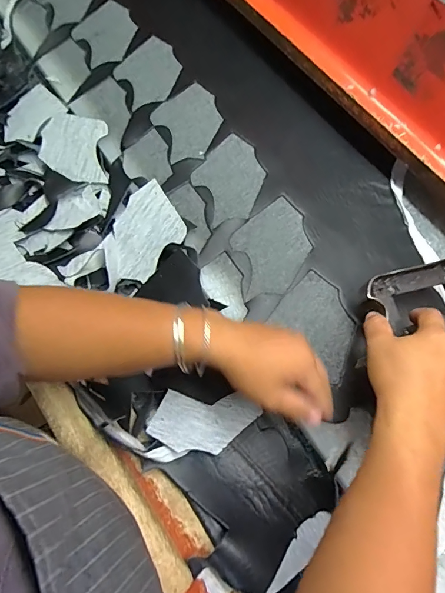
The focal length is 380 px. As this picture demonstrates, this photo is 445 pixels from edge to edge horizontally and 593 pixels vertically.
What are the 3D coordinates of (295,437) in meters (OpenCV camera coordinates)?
(0.086, 0.167, 0.450)

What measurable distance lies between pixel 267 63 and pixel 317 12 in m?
0.107

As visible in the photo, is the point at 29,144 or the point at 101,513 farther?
the point at 29,144

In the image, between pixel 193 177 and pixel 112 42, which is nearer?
pixel 193 177

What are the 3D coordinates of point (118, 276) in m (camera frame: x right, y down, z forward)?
(-0.135, -0.026, 0.494)

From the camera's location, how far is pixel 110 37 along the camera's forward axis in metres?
0.602

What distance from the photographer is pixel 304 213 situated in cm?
50.7

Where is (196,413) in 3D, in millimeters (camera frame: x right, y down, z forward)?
(-29, 133, 432)

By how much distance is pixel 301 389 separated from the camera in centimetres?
35.1

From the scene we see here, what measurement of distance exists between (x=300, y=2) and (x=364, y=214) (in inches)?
11.16

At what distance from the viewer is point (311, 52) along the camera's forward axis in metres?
0.499

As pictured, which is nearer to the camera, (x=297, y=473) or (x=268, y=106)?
(x=297, y=473)

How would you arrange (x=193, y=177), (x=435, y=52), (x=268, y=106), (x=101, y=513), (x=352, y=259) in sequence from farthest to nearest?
(x=268, y=106) > (x=193, y=177) > (x=352, y=259) > (x=435, y=52) > (x=101, y=513)

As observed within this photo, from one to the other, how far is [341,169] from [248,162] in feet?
0.424

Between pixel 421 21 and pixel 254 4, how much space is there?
25.8 cm

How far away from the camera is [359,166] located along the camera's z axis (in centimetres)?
52.7

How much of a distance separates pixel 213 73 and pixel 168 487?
1.894 feet

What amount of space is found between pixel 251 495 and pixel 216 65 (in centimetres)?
59.4

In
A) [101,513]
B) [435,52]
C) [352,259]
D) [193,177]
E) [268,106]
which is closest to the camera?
[101,513]

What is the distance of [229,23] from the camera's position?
56.7cm

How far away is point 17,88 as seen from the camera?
598 millimetres

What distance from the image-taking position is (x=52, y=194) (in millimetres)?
517

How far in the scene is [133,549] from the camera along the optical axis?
0.892ft
